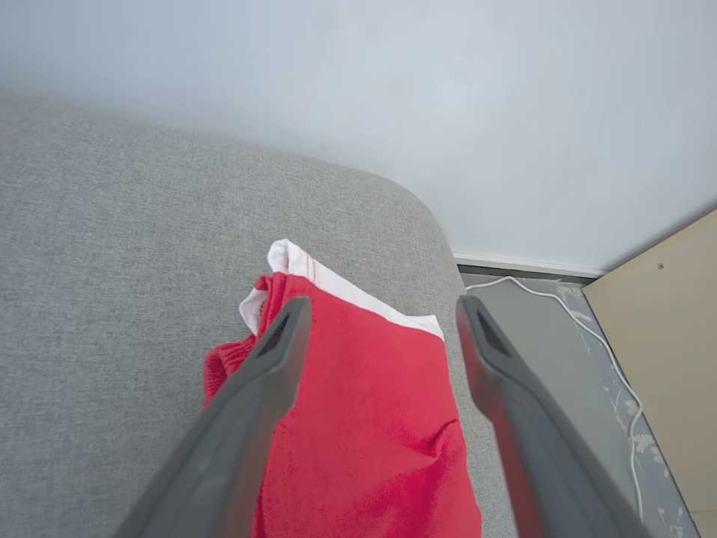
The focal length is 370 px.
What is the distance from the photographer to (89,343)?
0.18 m

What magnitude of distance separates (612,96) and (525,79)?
13.1 centimetres

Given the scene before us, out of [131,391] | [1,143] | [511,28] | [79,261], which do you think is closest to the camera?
[131,391]

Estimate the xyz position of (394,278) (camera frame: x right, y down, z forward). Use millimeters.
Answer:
(30, 8, 295)

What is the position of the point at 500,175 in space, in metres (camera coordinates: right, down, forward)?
(0.210, -0.139, 0.528)

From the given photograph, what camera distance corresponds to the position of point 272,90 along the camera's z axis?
382 mm

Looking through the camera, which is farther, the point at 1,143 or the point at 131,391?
the point at 1,143

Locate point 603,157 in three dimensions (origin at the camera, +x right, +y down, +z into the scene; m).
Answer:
(0.370, -0.169, 0.518)

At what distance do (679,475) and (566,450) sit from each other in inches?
37.88

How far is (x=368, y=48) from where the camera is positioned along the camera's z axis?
0.36m

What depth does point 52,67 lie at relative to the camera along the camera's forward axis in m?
0.34

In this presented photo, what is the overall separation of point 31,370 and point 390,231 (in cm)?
24.6

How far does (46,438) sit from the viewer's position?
0.16 meters

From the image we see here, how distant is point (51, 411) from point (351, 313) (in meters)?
0.14

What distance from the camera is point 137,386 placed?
183 millimetres

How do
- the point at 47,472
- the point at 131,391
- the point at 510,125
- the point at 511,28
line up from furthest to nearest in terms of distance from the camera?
the point at 510,125 → the point at 511,28 → the point at 131,391 → the point at 47,472

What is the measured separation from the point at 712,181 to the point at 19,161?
3.019ft

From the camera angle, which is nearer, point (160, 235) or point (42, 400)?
point (42, 400)

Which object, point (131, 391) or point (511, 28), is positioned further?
point (511, 28)

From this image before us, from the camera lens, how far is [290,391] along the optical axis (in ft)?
0.29

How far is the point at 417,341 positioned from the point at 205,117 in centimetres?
33.5

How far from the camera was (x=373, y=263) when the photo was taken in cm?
29.4

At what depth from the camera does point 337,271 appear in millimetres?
272
